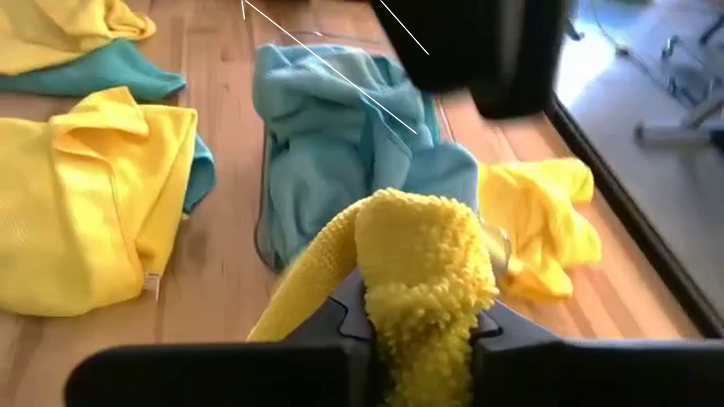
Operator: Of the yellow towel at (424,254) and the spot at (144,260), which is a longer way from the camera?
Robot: spot at (144,260)
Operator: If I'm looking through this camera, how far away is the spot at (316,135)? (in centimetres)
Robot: 28.1
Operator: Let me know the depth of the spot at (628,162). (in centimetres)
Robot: 204.5
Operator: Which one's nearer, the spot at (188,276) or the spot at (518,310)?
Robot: spot at (188,276)
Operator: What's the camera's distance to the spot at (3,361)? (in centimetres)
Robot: 23.8
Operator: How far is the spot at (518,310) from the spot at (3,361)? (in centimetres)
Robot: 39.4
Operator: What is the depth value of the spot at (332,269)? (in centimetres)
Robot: 10.8
